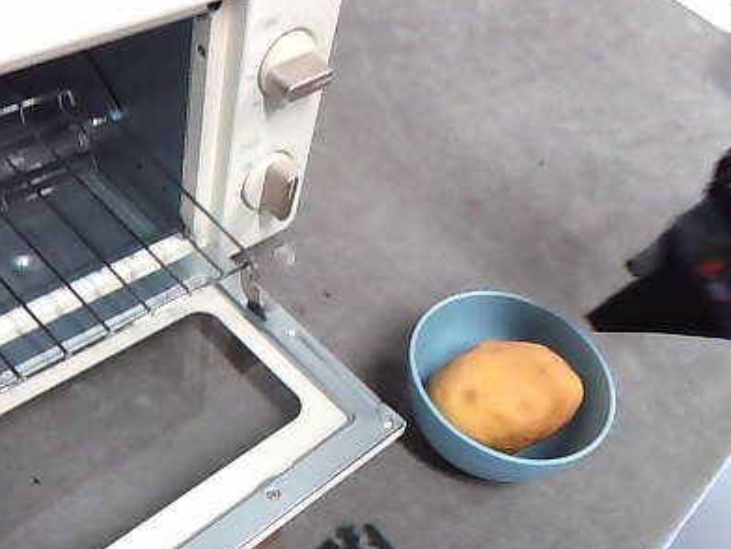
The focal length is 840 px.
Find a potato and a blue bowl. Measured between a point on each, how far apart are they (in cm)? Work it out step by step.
Potato: pixel (510, 391), depth ~ 47.1 cm
Blue bowl: pixel (476, 316), depth ~ 51.5 cm
Difference across the image ~ 4.7 cm
Depth difference = 51.5 - 47.1 = 4.4 cm
Straight-line distance = sqrt(difference across the image**2 + depth difference**2) = sqrt(4.7**2 + 4.4**2) = 6.4 cm
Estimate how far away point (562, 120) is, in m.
0.743
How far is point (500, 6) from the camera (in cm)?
84.0
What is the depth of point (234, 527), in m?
0.397
